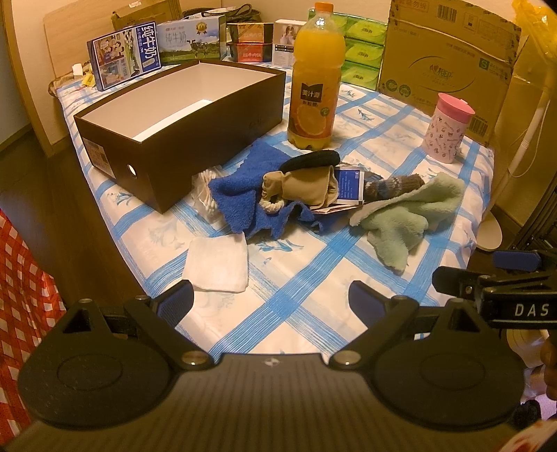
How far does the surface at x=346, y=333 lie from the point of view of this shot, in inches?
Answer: 9.8 inches.
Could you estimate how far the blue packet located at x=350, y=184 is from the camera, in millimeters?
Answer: 331 millimeters.
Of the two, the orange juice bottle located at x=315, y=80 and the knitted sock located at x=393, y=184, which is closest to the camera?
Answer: The knitted sock.
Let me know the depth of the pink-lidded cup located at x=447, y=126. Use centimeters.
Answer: 43.1 centimeters.
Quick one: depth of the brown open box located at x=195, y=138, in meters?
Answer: 0.342 meters.
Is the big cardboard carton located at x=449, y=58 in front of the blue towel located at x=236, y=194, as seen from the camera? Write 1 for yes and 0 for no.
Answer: 0
